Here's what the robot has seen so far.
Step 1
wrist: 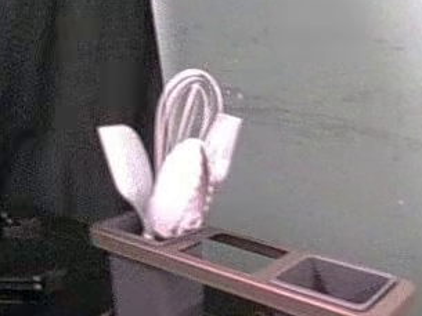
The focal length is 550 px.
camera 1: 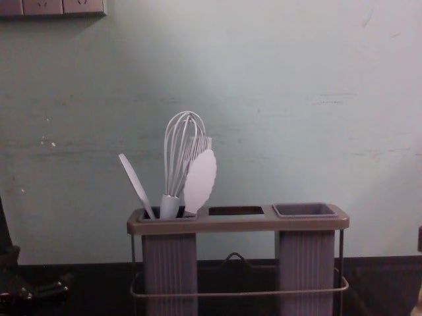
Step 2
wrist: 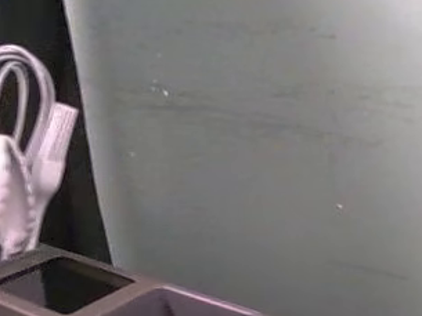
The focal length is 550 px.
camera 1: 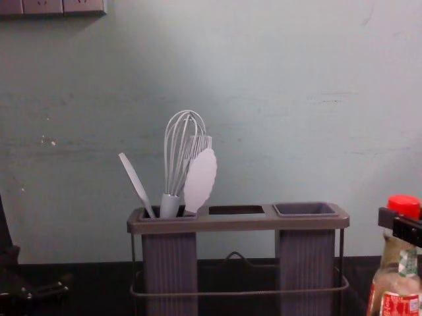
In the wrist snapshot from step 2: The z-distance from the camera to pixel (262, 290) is 88.4 centimeters.
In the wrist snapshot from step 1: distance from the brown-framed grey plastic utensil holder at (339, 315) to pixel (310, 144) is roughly 65.5 centimeters
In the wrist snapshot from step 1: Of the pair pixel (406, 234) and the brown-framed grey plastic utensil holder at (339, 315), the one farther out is pixel (406, 234).
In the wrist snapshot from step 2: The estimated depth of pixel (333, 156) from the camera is 75.5 centimeters.
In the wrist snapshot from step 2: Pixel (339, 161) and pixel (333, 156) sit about 1.0 centimeters from each other.
